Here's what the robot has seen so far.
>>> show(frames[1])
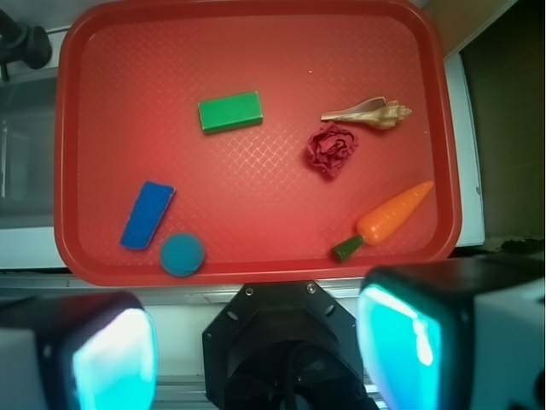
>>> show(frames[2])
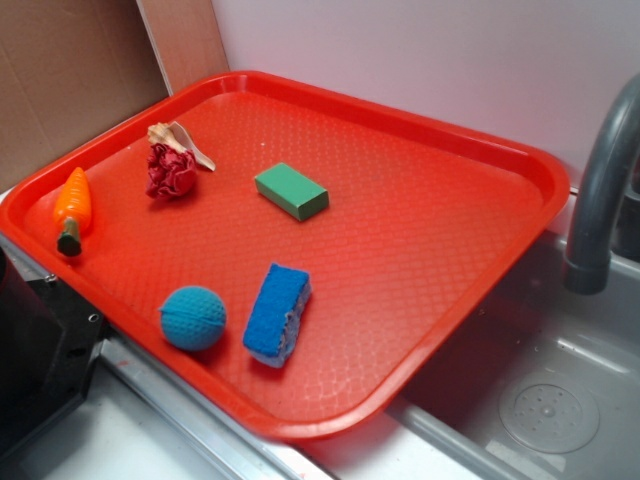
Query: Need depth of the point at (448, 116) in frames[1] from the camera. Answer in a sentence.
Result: The distance between the camera and the point at (448, 116) in frames[1] comes out to 282mm.
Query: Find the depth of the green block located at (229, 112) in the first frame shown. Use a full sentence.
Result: From where the picture was taken, the green block located at (229, 112) in the first frame shown is about 282mm away.
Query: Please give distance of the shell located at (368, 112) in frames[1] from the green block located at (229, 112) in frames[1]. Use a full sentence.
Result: distance from the shell located at (368, 112) in frames[1] to the green block located at (229, 112) in frames[1] is roughly 143mm
